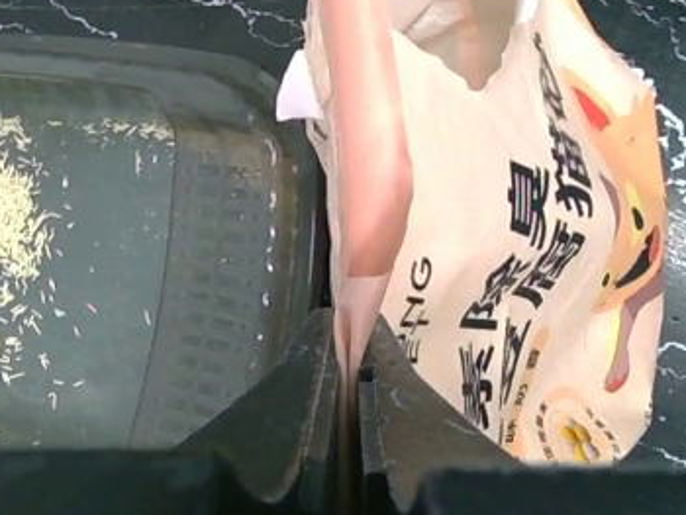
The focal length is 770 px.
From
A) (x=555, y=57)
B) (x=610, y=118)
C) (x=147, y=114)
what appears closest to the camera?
(x=555, y=57)

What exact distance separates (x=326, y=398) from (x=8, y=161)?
1.458ft

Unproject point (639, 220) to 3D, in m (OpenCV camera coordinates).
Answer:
(0.106, -0.013, 0.270)

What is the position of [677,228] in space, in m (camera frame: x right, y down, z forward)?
(0.165, -0.015, 0.372)

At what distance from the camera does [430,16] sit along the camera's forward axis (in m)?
0.181

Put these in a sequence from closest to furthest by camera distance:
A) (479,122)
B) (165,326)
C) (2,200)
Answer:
1. (479,122)
2. (165,326)
3. (2,200)

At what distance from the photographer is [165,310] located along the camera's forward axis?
0.365m

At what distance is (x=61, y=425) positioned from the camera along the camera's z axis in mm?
454

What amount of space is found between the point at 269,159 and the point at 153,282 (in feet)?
0.443

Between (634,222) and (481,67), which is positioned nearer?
(481,67)

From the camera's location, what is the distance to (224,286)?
35.3cm

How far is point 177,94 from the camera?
14.08 inches

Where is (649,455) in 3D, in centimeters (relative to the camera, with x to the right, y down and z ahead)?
(14.8, 9.5, 36.8)

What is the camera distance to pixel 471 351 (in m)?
0.180

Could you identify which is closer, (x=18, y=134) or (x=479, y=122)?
(x=479, y=122)

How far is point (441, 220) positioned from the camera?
0.163m

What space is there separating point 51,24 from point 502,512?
20.90 inches

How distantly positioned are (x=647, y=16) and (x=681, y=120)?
0.058 metres

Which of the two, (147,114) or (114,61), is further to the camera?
(147,114)

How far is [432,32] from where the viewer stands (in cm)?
18.1

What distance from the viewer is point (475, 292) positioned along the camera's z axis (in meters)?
0.176

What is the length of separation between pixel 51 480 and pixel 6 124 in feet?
1.649

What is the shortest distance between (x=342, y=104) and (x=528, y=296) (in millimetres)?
106
